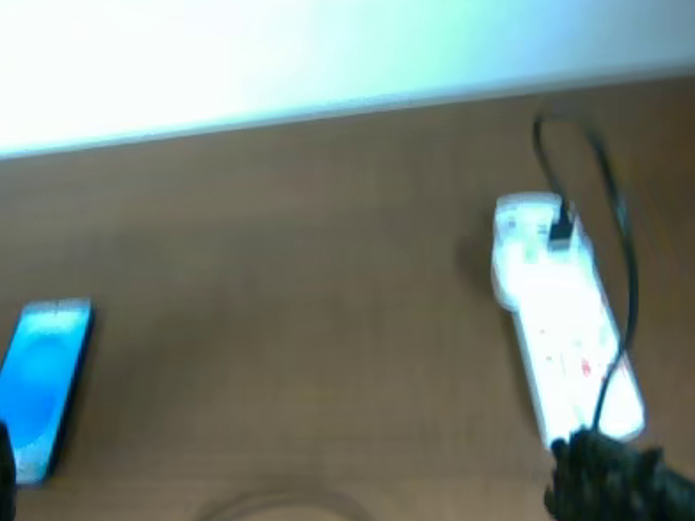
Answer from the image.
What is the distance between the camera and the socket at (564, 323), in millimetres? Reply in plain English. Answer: The distance between the lens and the socket at (564, 323) is 444 millimetres.
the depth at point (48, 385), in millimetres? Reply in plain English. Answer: The depth of point (48, 385) is 465 millimetres.
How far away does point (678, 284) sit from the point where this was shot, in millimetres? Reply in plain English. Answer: The camera is separated from point (678, 284) by 489 millimetres.
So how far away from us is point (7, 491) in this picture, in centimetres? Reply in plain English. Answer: Looking through the camera, point (7, 491) is about 9.0 centimetres away.
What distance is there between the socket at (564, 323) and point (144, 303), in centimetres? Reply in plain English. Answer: The distance from the socket at (564, 323) to point (144, 303) is 35.6 centimetres.
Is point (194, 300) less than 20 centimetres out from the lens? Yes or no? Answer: no
